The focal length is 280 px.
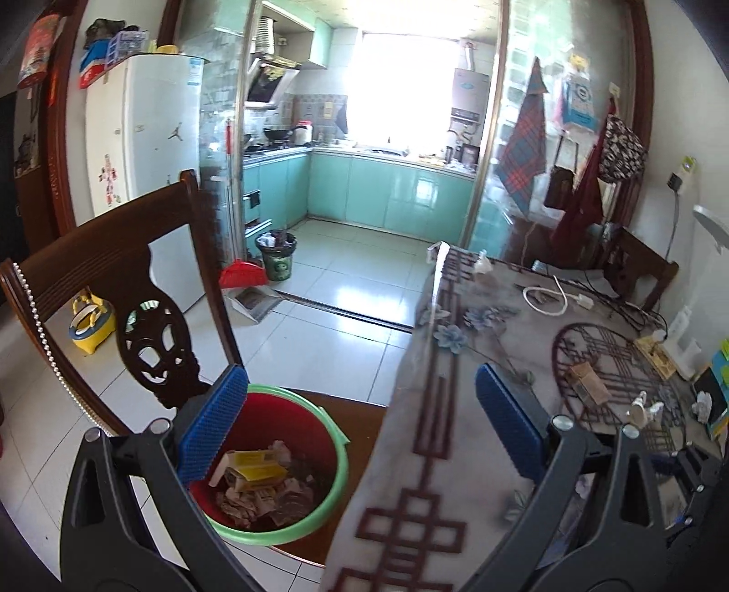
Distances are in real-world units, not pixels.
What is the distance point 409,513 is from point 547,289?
2.090 feet

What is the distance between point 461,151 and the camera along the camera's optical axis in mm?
2497

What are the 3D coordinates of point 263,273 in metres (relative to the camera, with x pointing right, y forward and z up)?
(-0.596, 1.609, 0.077)

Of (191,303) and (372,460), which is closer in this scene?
(372,460)

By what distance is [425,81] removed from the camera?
2.335 metres

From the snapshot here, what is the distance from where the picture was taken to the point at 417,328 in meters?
0.473

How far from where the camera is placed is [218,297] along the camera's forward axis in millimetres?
543

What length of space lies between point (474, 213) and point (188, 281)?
1.589m

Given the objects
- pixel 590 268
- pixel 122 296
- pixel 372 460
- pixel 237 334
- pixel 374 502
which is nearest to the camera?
pixel 374 502

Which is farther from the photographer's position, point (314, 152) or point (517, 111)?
point (314, 152)

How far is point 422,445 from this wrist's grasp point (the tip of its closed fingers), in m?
0.208

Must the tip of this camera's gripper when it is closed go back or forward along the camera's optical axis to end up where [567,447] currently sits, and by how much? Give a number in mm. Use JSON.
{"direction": "back", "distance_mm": 80}

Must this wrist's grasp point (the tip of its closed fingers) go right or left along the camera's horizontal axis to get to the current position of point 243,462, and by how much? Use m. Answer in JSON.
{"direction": "left", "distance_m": 0.189}

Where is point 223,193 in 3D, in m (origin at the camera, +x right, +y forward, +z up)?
(-0.788, 1.391, 0.522)

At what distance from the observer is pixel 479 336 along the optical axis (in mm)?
439

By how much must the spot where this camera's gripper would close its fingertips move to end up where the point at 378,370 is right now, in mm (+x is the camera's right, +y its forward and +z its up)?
(75, 1177, -372)

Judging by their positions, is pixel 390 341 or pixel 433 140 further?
pixel 433 140

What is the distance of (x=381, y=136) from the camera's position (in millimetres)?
2744

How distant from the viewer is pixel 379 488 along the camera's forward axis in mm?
227

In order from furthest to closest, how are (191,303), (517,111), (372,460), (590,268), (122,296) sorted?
(191,303), (590,268), (517,111), (122,296), (372,460)

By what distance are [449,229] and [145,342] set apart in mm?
2631

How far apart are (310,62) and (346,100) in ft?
2.112

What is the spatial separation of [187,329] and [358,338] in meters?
1.079

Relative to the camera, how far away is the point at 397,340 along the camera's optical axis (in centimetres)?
150.4

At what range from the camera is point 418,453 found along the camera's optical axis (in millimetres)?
260

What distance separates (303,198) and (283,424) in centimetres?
258.7

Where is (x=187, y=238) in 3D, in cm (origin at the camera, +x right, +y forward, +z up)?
(-99.0, 134.4, 26.8)
